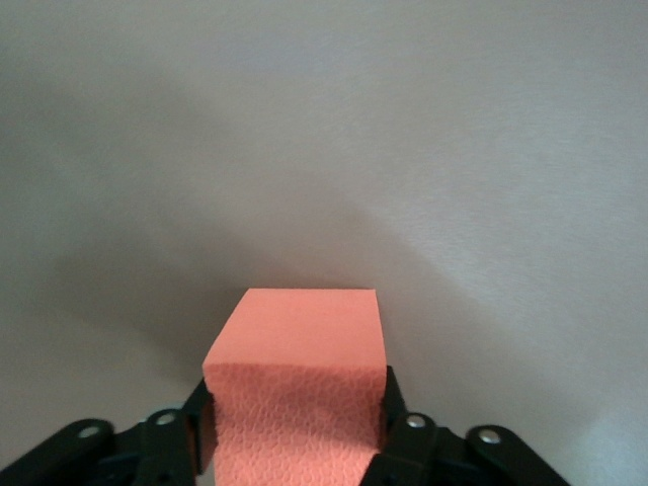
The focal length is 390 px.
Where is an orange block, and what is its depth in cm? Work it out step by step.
Position in the image: (296, 363)
Opposite edges: (208, 387), (384, 387)
Size in the image = 384 − 208 = 176 px
True size ≈ 5.9 cm
Depth = focal length × true size / size in the image = 390 × 5.9 / 176 = 13.1 cm
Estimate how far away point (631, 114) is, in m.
0.163
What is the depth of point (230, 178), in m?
0.174
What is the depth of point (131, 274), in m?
0.187
